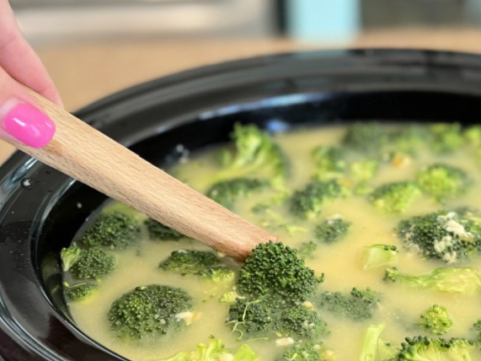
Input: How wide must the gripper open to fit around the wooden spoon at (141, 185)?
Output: 2.1 centimetres
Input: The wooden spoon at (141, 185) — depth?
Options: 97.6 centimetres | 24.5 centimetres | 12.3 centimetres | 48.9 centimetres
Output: 48.9 centimetres
